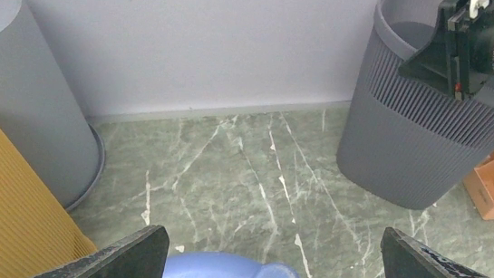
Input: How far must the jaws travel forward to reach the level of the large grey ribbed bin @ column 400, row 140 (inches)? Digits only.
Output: 12.5
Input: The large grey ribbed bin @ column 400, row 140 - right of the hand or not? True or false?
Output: true
